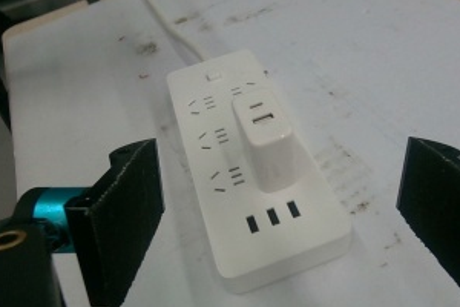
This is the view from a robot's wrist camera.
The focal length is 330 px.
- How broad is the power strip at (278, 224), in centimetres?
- 8.3 centimetres
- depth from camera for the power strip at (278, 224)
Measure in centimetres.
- 20.8 centimetres
